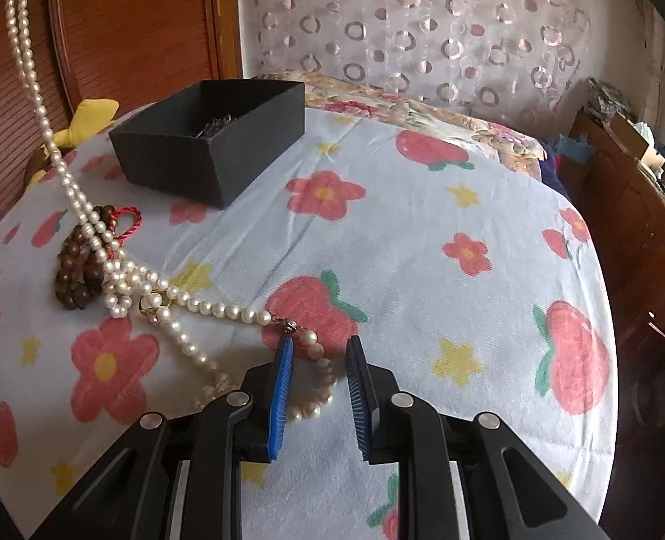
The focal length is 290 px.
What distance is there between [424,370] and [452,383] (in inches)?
0.63

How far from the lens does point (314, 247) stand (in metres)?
0.169

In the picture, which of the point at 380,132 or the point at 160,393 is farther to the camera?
the point at 380,132

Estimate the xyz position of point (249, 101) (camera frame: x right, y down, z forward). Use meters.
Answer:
(-0.079, -0.165, 0.237)

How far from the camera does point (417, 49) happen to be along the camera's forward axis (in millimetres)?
1391

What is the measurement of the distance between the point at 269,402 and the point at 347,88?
1.372m

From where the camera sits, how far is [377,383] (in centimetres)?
8.9

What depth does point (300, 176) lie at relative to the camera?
0.213 m

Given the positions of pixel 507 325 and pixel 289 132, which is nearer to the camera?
pixel 507 325

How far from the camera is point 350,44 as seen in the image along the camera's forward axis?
59.13 inches

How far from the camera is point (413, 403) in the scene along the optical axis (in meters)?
0.075

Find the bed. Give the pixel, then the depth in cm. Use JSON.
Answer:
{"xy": [437, 240], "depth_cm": 17.8}

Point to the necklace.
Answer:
(209,307)

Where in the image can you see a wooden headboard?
[135,31]

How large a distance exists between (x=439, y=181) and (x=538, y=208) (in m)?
0.106

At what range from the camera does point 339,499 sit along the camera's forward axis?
8.8 centimetres

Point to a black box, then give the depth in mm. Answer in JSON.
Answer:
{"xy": [209, 138], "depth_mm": 143}

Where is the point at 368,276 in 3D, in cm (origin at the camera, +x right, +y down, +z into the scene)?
(2.0, 0.3, 15.8)

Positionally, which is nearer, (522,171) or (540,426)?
(540,426)

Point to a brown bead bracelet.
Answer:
(79, 268)

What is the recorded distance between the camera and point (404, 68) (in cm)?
152.6

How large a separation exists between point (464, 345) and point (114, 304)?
192 millimetres
